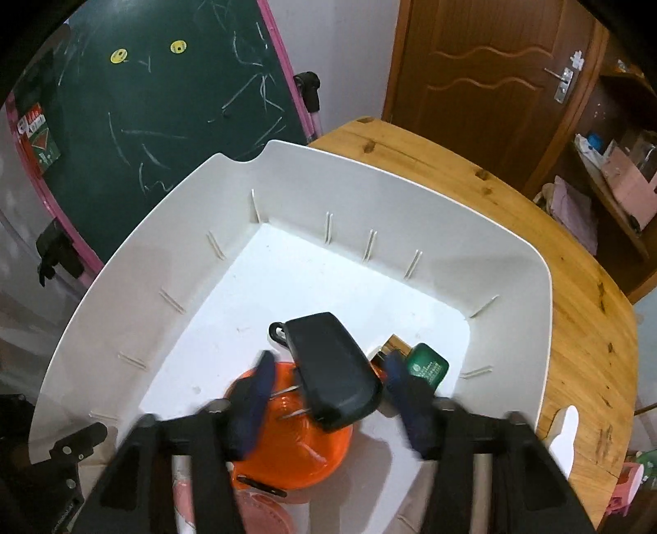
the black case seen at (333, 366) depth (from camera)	109 millimetres
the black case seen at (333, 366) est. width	34 millimetres
